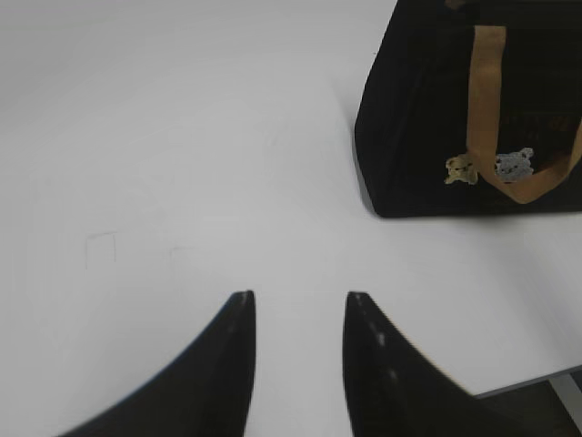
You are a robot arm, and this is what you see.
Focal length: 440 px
Input: Let me know the depth of the surface at (475, 240). Give it in m.
Output: ~0.421 m
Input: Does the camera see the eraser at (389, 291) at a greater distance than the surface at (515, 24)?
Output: I don't see any eraser in this image.
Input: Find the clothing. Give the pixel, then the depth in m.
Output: I can't find the clothing in this picture.
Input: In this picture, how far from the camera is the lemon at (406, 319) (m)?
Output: I don't see any lemon in this image.
Input: At which pixel can you see the bag, and how far away, in m?
Output: (418, 109), 0.343 m
